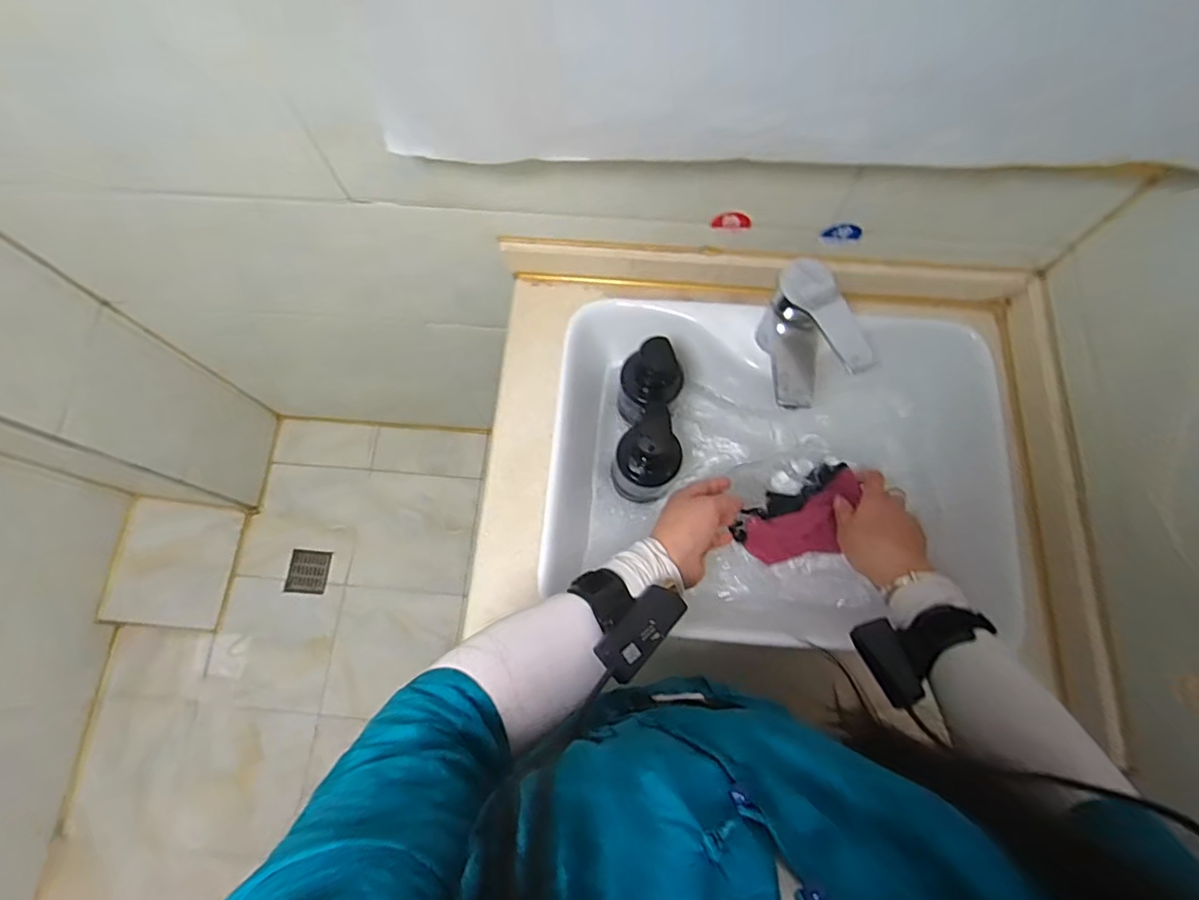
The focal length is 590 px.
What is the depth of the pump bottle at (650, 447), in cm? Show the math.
Edges: (649, 404), (649, 502)
Actual span ~ 10.3 cm
Span in pixels = 502 - 404 = 98 px
Depth = focal length * actual span / span in pixels = 590 * 10.3 / 98 = 62.0 cm
